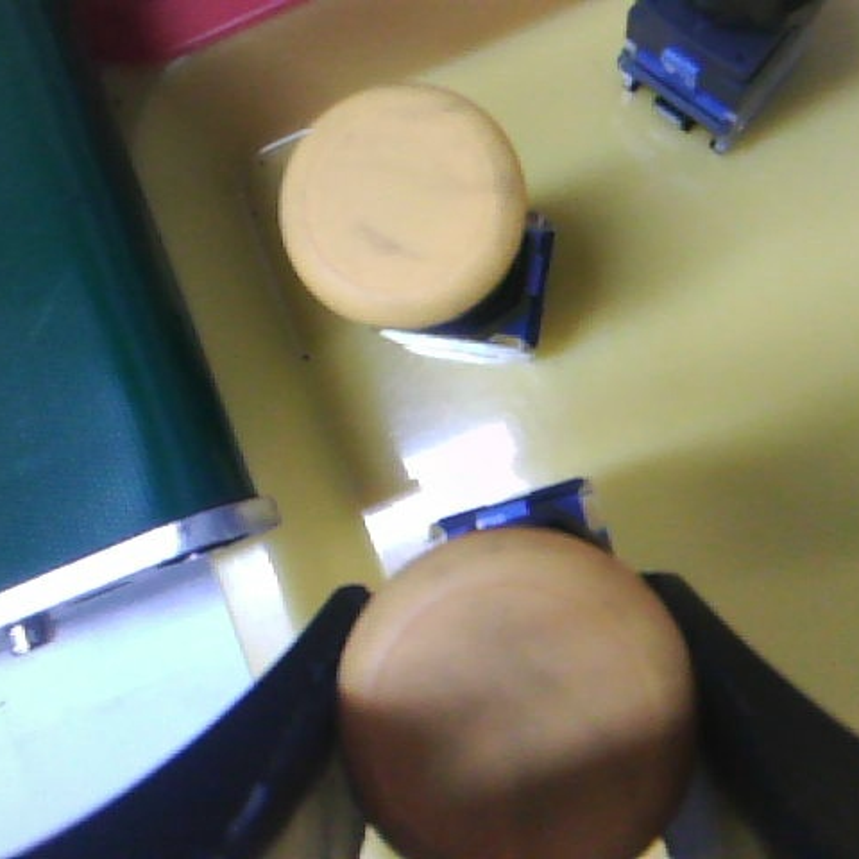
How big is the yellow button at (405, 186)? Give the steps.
Actual size: about 3.7 cm
Opposite edges: (382, 326), (423, 86)
Apparent size = sqrt((423 - 382)^2 + (326 - 86)^2) = 243 px
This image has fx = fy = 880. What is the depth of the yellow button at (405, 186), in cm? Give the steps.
Distance = focal length * actual size / apparent size = 880 * 3.7 / 243 = 13.4 cm
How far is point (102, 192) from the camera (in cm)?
15.2
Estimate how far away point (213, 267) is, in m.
0.19
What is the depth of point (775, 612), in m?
0.20
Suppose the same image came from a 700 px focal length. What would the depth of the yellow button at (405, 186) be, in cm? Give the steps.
Distance = focal length * actual size / apparent size = 700 * 3.7 / 243 = 10.7 cm
